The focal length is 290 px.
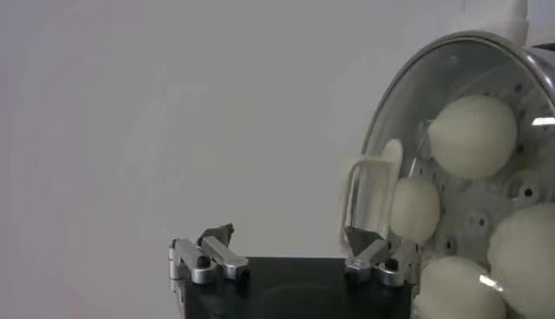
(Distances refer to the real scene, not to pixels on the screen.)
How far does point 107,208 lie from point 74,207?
0.200ft

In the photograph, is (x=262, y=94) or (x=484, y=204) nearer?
(x=484, y=204)

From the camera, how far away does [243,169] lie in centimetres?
51.5

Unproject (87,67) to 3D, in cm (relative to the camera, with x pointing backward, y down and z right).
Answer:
(-48.0, -15.9, -32.6)

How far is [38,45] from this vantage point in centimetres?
46.7

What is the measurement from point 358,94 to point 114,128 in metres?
0.437

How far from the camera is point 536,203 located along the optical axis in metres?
0.223

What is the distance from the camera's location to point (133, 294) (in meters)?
0.546

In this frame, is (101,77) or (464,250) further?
(101,77)

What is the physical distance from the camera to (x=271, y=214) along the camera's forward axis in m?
0.542

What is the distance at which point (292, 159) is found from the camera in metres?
0.524

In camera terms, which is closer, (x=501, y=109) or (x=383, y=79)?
(x=501, y=109)

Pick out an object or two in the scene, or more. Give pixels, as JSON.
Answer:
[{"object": "handle", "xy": [368, 195]}]

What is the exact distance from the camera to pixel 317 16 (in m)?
0.497

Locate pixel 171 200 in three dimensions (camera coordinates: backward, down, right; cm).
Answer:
(-51.0, 7.2, -19.3)

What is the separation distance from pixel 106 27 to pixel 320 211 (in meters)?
0.499

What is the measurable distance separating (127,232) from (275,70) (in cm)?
39.4

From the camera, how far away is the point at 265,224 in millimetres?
544
